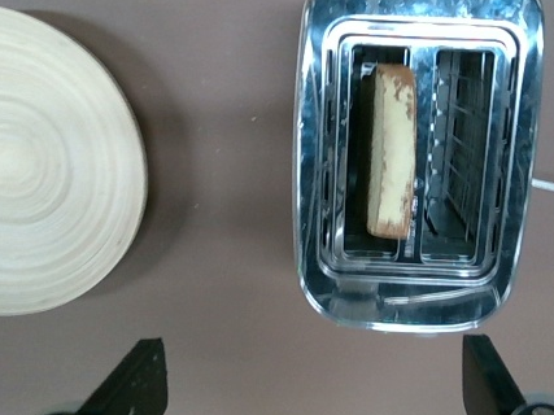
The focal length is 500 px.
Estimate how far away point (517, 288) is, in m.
0.529
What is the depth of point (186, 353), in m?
0.552
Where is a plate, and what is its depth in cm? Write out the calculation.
Pixel: (38, 160)
Edges: (38, 21), (38, 310)
Apparent size = 310 − 21 = 289 px
Physical size ≈ 28.2 cm
Distance from the camera = focal length × physical size / apparent size = 500 × 28.2 / 289 = 48.8 cm
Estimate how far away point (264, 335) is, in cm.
54.5
